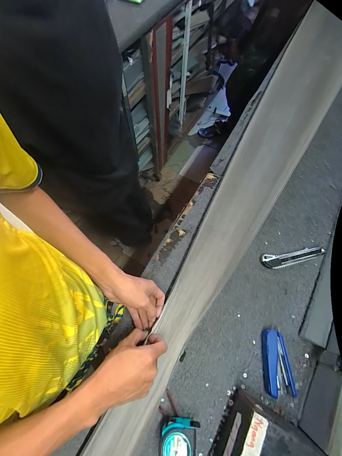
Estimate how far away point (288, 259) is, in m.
0.45
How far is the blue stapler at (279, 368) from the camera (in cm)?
38.2
